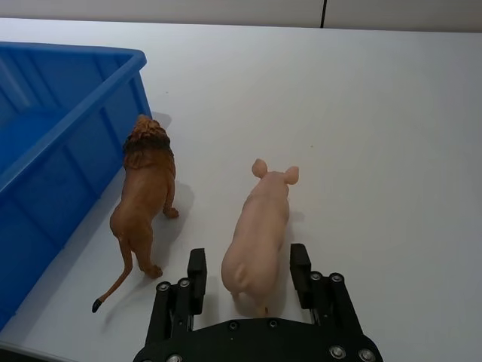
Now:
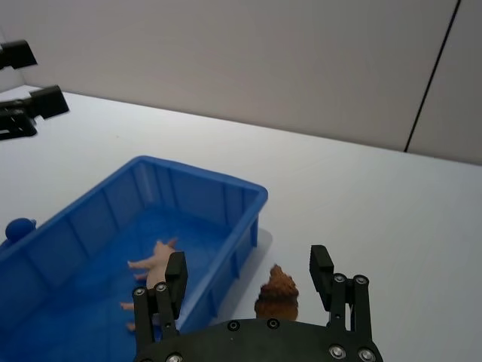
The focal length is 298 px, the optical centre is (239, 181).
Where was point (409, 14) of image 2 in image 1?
out of view
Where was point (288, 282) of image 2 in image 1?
[151, 123]
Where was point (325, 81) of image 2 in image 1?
out of view
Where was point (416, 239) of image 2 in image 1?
[325, 98]
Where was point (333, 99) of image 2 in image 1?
out of view
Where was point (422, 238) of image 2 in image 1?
[331, 96]
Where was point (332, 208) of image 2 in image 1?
[239, 84]
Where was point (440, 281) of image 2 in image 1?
[346, 129]
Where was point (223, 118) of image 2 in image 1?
[122, 21]
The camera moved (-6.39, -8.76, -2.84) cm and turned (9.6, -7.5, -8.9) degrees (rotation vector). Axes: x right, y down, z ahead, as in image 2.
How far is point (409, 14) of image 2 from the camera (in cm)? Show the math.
Same point in image 1: out of view, so can't triangulate
Depth by eye ≈ 40.6 cm
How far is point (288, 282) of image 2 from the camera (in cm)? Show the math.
Same point in image 1: (151, 123)
Lens distortion: small
With the camera's turn undone = (151, 123) rotated by (-9.6, 7.5, 8.9) degrees = (199, 165)
Parallax in y = 165 - 282 = -117 px
Pixels from centre = 165 - 181 = -16 px
Depth = (focal length × move down - pixels from centre × move ahead) / parallax = (298 × (-8.76) - (-16) × (-2.84)) / (-117) = (-2610.48 - 45.44) / (-117) = -2655.92 / (-117) = 22.7 cm
